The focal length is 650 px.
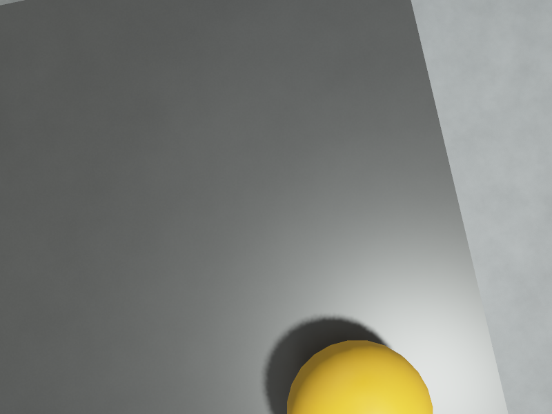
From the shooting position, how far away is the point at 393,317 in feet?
1.002

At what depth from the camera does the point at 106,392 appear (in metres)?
0.303

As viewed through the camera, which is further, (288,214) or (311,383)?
(288,214)

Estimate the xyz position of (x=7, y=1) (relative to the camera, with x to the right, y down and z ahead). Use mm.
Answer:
(-431, -331, 1041)

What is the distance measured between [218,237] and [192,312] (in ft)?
0.123

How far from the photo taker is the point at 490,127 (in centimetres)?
102.7

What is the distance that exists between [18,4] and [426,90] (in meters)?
0.202

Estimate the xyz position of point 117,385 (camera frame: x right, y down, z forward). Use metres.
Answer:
(-0.074, 0.083, 0.303)

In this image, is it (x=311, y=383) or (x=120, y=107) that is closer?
(x=311, y=383)

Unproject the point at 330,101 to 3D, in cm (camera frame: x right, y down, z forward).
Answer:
(2.6, -5.1, 31.2)

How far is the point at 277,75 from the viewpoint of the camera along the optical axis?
313 millimetres

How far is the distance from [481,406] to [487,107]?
0.805m

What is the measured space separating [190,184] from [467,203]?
0.788 metres

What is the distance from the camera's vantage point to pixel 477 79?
103.2cm

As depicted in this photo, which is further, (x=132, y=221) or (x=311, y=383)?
(x=132, y=221)

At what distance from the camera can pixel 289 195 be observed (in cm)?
30.9

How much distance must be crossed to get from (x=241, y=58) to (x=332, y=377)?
156 millimetres

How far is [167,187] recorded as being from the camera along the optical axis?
1.015ft

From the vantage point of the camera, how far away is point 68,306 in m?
0.306

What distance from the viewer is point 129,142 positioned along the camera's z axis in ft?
1.020

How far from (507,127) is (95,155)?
0.854 m
